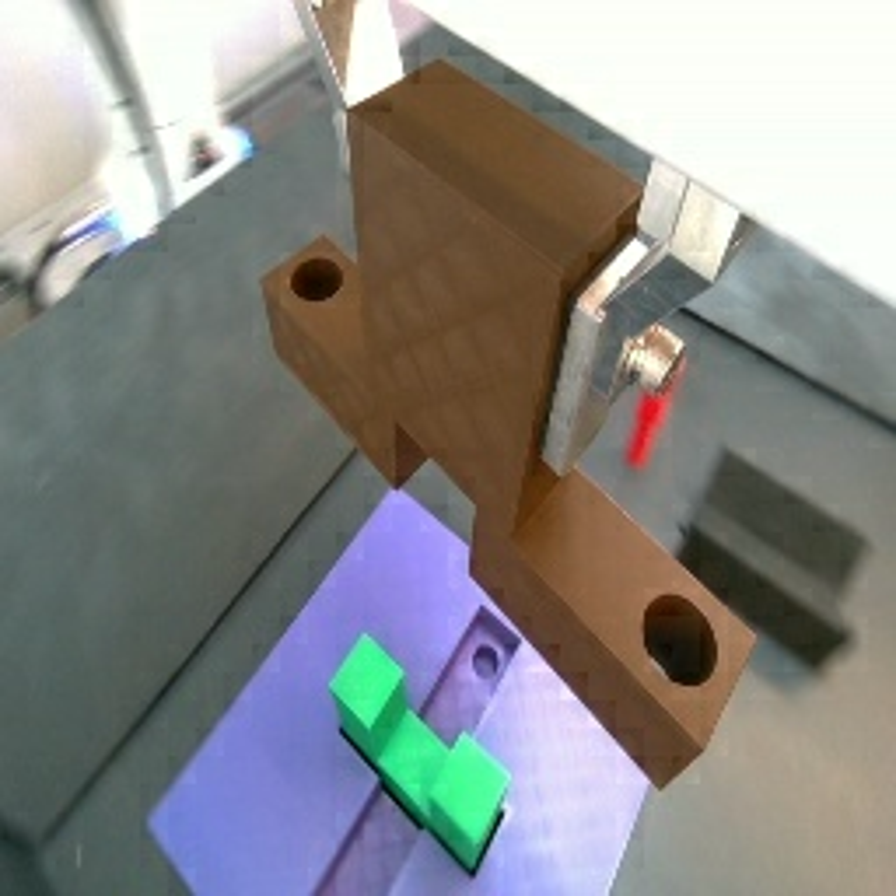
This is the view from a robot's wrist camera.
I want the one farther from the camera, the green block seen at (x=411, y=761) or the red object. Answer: The red object.
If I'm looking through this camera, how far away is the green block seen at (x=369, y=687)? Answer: 11.9 inches.
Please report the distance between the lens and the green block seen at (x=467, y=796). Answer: 10.8 inches.
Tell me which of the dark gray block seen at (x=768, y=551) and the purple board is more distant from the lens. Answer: The dark gray block.
